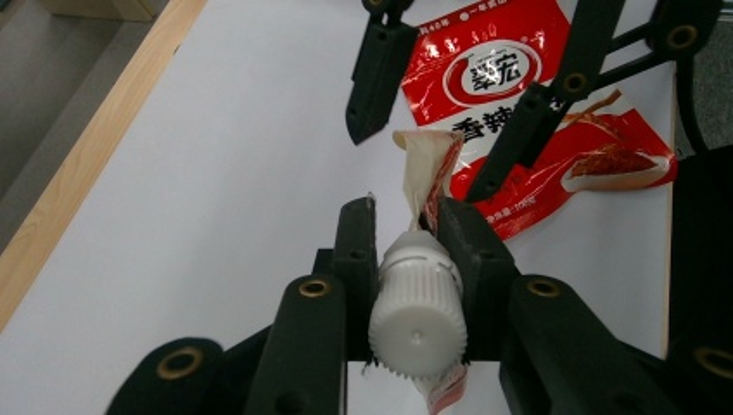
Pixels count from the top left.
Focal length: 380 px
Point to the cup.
Not visible
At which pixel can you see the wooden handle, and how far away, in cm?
Not visible
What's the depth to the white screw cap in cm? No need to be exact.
7 centimeters
